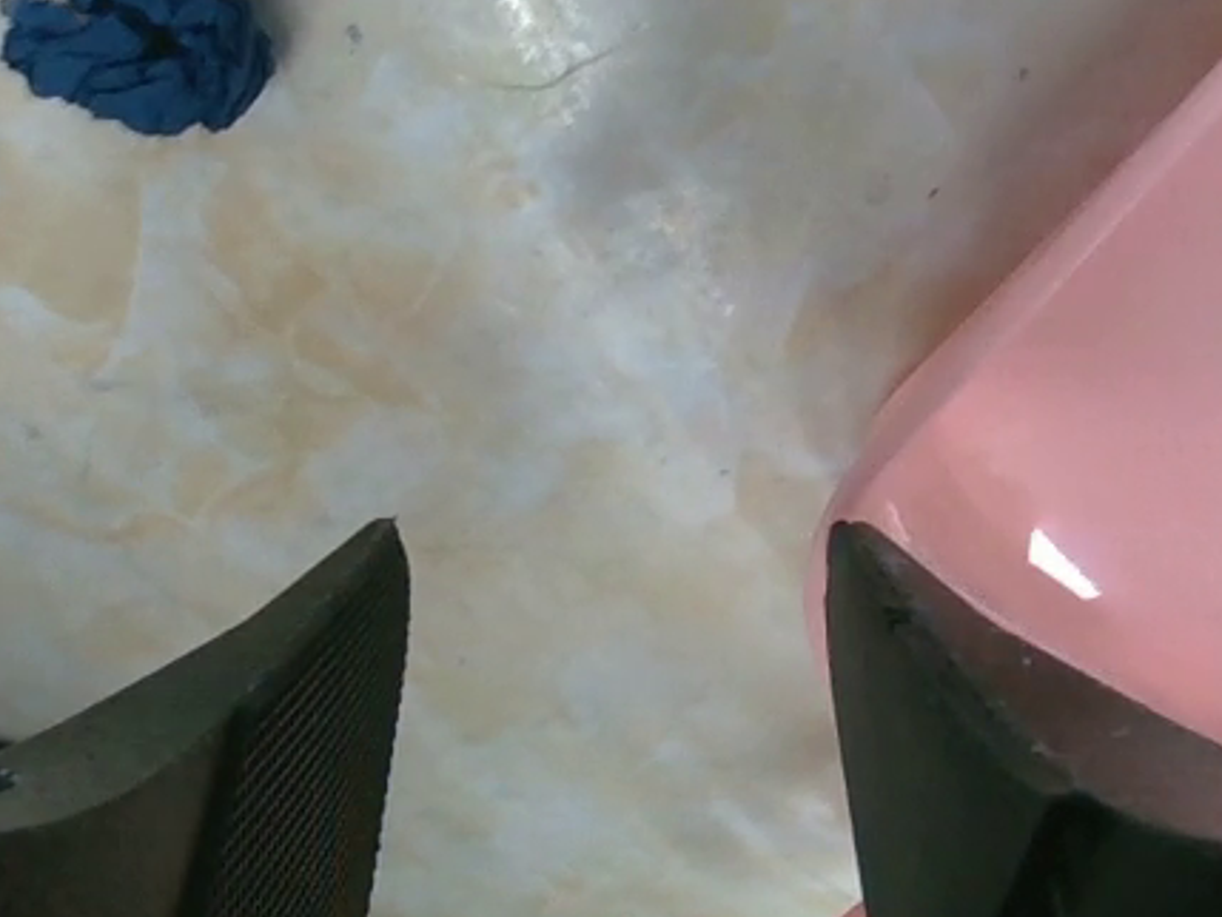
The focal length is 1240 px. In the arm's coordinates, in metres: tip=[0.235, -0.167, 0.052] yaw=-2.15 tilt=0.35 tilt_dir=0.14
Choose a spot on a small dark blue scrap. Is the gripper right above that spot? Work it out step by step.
Small dark blue scrap: at (149, 52)
Going straight down, the gripper lands at: (684, 372)
Gap right in the image ≈ -0.066 m
Gap up in the image ≈ 0.049 m
Image right, in the arm's axes = (cos(yaw), sin(yaw)) = (cos(-2.15), sin(-2.15)) = (-0.547, -0.837)
Image up, in the arm's axes = (-sin(yaw), cos(yaw)) = (0.837, -0.547)
Move = gap right × image right + gap up × image up = -0.066 × (-0.547, -0.837) + 0.049 × (0.837, -0.547) = (0.077, 0.028) m
Goal = tip + move = (0.235, -0.167) + (0.077, 0.028) = (0.312, -0.139) m
Length of the move = √(0.077² + 0.028²) = 0.082 m
Lined up (within 0.02 m)? 0.082 ≥ 0.02, so no
